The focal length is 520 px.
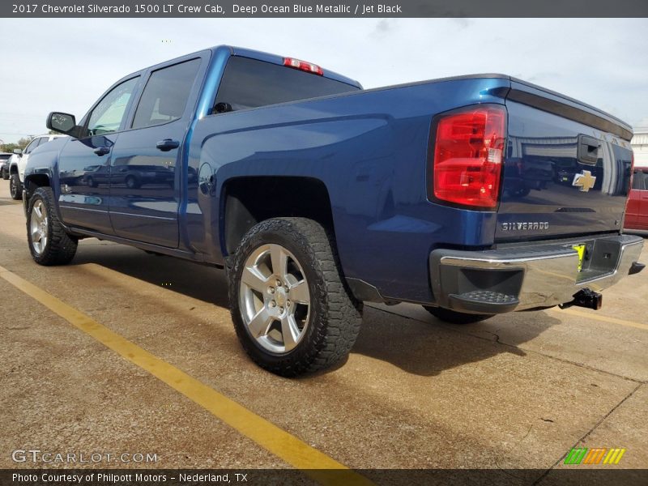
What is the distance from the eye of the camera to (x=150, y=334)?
11.2 ft

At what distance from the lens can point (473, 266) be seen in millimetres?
2055

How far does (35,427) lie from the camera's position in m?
2.16

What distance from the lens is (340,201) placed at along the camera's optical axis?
2.46m

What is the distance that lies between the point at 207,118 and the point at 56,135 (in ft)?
45.9

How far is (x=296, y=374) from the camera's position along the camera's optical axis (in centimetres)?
269

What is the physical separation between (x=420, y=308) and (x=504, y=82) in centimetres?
268

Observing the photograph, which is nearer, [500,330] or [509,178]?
[509,178]

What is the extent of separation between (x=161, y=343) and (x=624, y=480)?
2.49 meters

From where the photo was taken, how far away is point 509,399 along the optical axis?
2605mm

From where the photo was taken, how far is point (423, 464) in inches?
78.1

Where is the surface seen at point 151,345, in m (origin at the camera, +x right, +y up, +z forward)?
(-1.05, -0.63, 3.20)

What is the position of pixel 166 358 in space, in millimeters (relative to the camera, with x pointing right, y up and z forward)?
(-900, -659, 2990)

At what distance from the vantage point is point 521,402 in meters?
2.57

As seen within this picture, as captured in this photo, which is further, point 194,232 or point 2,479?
point 194,232

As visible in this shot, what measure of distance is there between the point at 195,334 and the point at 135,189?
126cm

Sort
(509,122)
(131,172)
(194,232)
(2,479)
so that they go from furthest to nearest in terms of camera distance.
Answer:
(131,172), (194,232), (509,122), (2,479)

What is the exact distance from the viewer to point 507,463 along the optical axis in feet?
6.61

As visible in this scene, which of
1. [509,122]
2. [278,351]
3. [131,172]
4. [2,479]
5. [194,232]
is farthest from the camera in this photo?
[131,172]

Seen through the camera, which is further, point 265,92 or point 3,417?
point 265,92

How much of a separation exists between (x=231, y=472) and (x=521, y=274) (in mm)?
1348

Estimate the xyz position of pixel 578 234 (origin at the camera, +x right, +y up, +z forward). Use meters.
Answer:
(1.35, 0.05, 2.78)

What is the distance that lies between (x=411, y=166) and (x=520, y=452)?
124cm
